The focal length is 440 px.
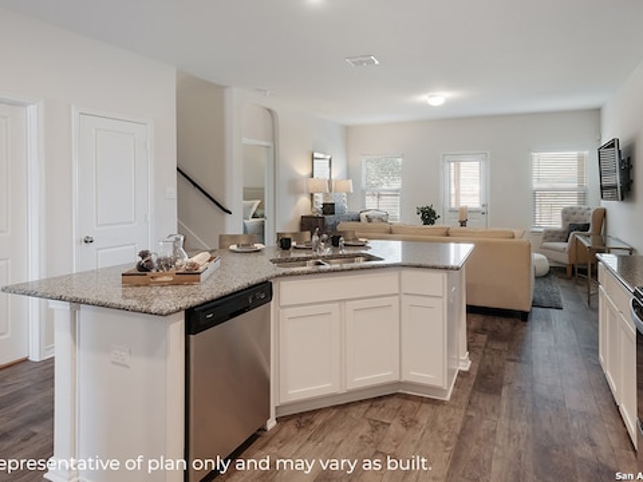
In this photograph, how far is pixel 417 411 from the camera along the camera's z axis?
8.54 ft

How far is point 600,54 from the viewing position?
14.2 ft

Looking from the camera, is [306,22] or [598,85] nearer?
[306,22]

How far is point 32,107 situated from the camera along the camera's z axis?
3.60 m

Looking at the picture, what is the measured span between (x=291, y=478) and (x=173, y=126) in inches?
152

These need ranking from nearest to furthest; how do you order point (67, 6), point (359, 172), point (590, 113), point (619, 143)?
point (67, 6) < point (619, 143) < point (590, 113) < point (359, 172)

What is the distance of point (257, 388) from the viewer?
7.47ft

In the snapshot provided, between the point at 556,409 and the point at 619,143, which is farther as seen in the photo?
the point at 619,143

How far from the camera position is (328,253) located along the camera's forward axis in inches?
120

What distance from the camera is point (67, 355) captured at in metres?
1.99

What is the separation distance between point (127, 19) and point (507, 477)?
13.2ft

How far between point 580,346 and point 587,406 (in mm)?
1202

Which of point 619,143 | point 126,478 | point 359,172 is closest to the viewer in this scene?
point 126,478

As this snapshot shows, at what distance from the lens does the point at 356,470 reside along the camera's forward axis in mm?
2059

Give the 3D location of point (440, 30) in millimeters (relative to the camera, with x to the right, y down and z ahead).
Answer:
(1012, -1796, 3721)

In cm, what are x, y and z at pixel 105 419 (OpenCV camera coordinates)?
(-92, 76, 194)

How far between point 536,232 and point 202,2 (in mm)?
6675

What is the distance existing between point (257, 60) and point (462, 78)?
8.02 ft

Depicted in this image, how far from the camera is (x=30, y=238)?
3.64 m

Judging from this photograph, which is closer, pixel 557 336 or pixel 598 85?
pixel 557 336

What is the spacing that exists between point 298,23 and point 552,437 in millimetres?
3438

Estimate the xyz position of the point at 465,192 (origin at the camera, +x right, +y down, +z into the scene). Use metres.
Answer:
(2.76, -0.93, 8.32)

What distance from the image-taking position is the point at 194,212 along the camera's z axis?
6.09m
